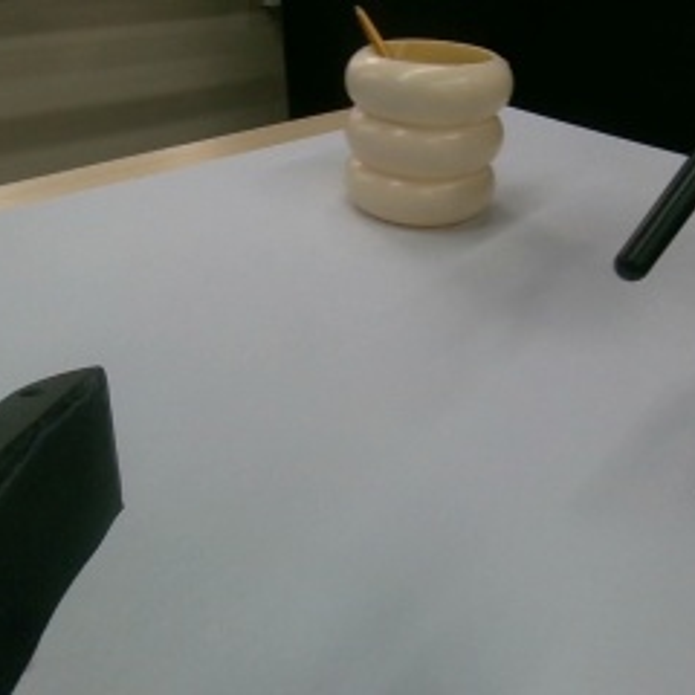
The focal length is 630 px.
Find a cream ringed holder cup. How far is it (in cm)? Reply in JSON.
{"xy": [430, 94], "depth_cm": 35.8}
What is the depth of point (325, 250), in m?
0.38
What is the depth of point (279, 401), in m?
0.27
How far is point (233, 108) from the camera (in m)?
1.79
